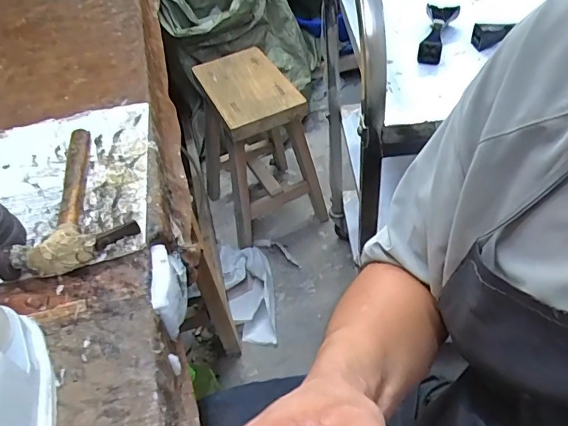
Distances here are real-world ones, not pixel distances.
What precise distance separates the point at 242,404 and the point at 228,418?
2.6cm

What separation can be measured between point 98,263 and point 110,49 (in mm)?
510

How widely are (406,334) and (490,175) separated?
0.120m

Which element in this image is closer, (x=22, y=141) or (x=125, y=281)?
(x=125, y=281)

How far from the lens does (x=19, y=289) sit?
0.485 meters

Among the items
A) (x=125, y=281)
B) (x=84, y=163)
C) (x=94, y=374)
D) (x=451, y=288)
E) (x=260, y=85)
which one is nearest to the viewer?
(x=451, y=288)

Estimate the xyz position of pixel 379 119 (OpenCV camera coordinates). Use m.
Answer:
(0.113, -0.110, 0.546)

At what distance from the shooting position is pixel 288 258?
1321 millimetres

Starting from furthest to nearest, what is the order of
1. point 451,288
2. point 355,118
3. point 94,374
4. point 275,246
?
point 275,246, point 355,118, point 94,374, point 451,288

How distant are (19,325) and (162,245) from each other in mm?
156

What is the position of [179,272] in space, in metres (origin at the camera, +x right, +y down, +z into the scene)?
(-0.122, 0.069, 0.541)

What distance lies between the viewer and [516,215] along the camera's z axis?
247mm

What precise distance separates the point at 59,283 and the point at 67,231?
55 mm

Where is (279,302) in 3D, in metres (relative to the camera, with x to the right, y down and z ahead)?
(-0.011, 0.239, 1.232)

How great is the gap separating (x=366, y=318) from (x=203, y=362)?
937 mm

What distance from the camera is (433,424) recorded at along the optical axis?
0.418m

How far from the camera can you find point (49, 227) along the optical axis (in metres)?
0.536

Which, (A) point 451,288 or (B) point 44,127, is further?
(B) point 44,127

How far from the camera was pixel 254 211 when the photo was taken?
1336mm

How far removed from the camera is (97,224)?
0.530 metres

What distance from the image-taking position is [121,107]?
2.281 feet

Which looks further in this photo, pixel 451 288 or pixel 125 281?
pixel 125 281

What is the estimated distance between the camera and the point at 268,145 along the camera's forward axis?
1511mm
